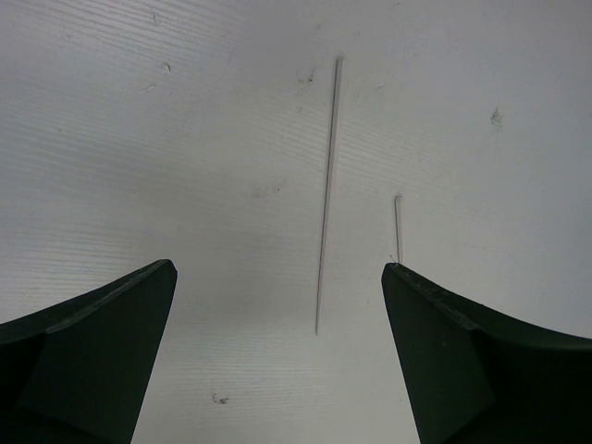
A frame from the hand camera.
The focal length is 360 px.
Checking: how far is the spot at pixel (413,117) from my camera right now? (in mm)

approx. 297 millimetres

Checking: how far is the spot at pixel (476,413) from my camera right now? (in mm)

approx. 76 millimetres

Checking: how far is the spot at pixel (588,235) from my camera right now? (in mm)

approx. 449 millimetres

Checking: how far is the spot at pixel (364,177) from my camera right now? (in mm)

approx. 297 millimetres

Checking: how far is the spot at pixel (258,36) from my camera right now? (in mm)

approx. 233 millimetres

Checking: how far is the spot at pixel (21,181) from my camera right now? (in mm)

approx. 209 millimetres

